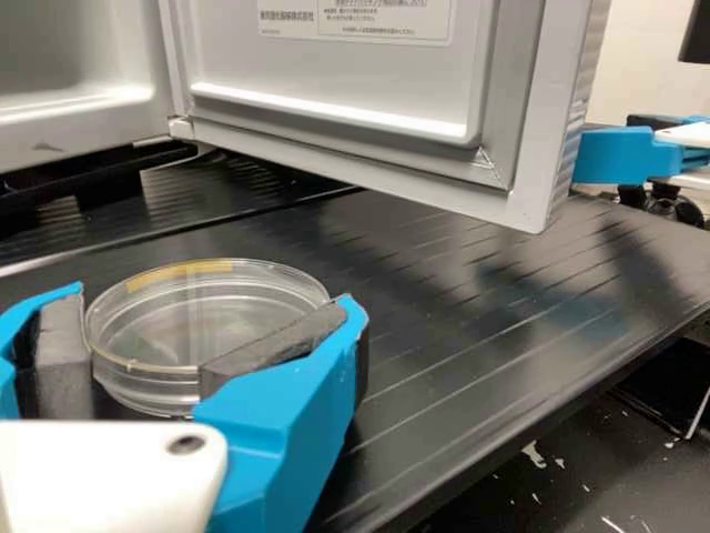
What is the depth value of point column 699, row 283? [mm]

About 296 millimetres.

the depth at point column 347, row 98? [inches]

Roughly 11.5 inches.

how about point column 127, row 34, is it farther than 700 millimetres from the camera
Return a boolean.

false

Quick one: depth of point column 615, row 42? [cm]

Approximately 92.4 centimetres.

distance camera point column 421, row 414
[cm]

Close to 18.8 centimetres.

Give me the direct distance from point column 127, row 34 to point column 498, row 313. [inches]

Approximately 14.2 inches.

